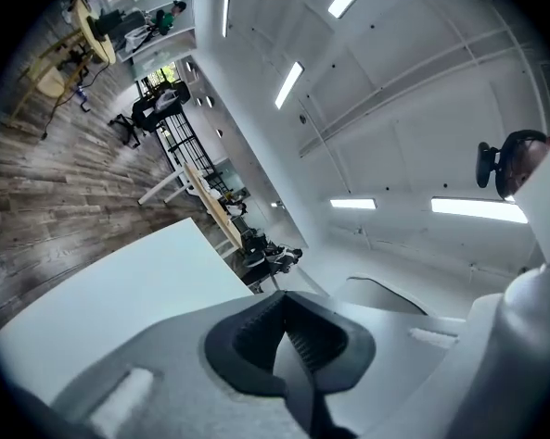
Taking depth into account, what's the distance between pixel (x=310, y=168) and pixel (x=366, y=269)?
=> They're about 3.041 m apart.
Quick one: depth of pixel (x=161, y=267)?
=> It's roughly 0.241 m from the lens.
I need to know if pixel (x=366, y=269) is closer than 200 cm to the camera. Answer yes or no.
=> No
